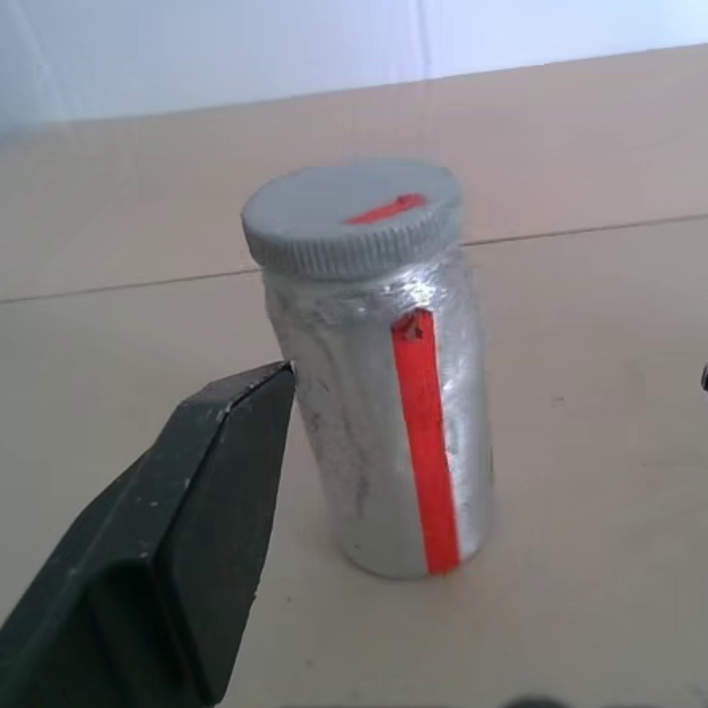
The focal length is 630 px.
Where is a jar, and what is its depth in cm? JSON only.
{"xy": [388, 426], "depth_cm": 14.9}
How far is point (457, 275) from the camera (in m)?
0.146
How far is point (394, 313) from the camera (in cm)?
13.6
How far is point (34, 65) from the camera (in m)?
0.678
